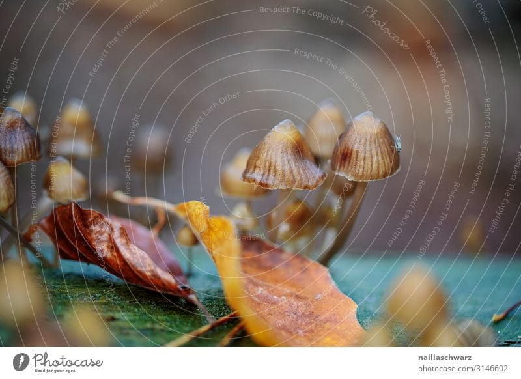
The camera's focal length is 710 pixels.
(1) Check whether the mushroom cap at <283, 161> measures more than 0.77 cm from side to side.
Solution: Yep
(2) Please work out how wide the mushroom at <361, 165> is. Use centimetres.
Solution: 1.5 cm
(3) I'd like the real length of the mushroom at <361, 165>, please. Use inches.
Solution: 1.5 in
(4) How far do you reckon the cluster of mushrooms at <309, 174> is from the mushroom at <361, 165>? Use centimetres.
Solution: 1.3 cm
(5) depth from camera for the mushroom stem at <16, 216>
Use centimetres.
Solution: 18.0 cm
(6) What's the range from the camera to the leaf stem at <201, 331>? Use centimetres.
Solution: 16.9 cm
